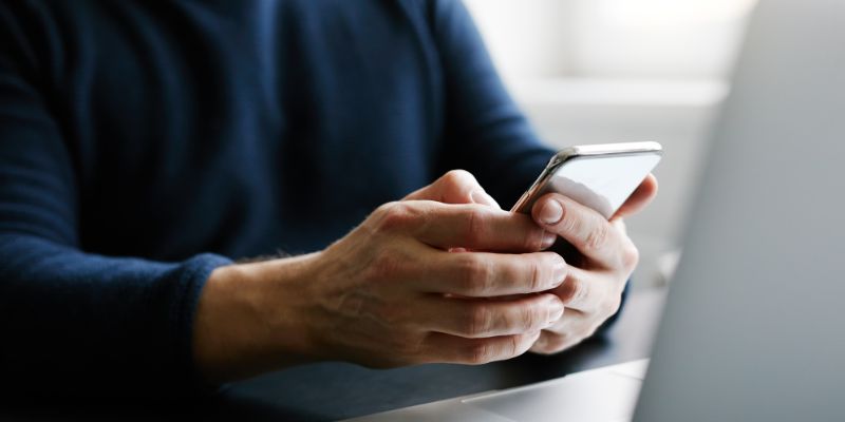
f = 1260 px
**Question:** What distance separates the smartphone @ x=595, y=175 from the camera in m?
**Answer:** 0.649 metres.

